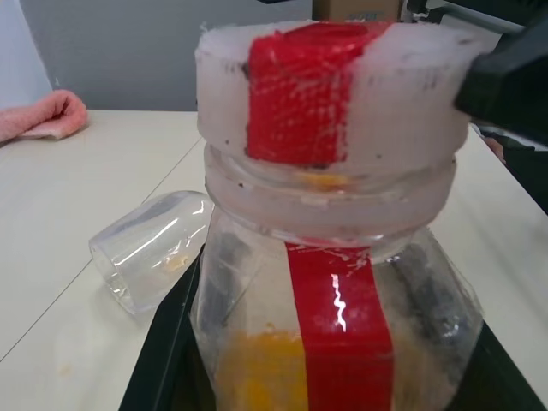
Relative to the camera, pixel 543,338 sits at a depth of 0.205 m.
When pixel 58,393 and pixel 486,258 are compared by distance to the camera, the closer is pixel 58,393.
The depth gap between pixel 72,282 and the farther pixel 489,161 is 0.152 m.
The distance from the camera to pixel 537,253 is 0.267 m.
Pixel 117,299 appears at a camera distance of 0.233 m.
